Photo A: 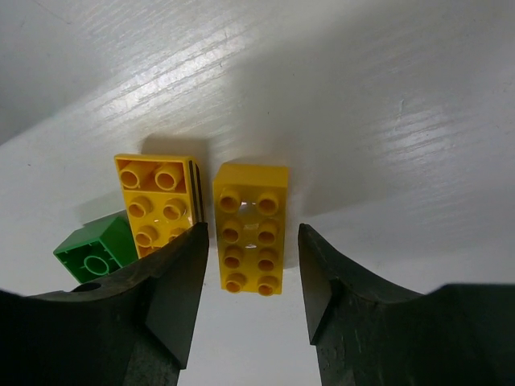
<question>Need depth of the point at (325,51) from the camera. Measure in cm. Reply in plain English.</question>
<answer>It's about 12.1 centimeters away.</answer>
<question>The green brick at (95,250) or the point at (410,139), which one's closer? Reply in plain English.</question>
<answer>Closer: the point at (410,139)</answer>
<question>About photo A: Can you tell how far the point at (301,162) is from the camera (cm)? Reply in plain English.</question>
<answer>Looks like 14.5 centimeters.</answer>
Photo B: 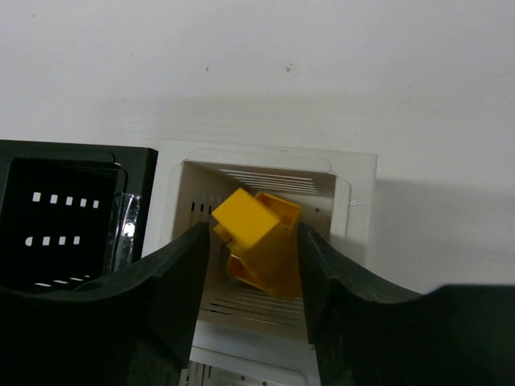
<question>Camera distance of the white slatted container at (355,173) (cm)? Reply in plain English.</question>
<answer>Estimated at 13.7 centimeters.</answer>
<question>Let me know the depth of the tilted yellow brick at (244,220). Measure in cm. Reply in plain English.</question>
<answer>The camera is 14.3 centimeters from the tilted yellow brick at (244,220).</answer>
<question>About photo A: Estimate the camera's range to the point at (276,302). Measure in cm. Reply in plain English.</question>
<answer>Roughly 19.2 centimeters.</answer>
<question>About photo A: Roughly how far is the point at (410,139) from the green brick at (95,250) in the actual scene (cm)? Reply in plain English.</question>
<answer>I get 16.1 centimeters.</answer>
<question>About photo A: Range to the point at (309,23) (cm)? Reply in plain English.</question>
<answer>Roughly 11.7 centimeters from the viewpoint.</answer>
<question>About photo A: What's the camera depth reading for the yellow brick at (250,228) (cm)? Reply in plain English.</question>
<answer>I'd say 13.9 centimeters.</answer>
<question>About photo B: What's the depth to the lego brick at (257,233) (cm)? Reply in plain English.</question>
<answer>That's 14.0 centimeters.</answer>
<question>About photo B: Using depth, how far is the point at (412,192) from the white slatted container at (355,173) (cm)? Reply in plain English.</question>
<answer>13.9 centimeters</answer>
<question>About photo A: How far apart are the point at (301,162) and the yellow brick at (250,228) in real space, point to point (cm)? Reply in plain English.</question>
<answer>Estimated: 3.7 centimeters.</answer>
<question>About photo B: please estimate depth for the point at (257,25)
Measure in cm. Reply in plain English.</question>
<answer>I'd estimate 30.5 centimeters.</answer>
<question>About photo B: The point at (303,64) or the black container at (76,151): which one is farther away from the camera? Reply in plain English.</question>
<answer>The point at (303,64) is deeper.</answer>
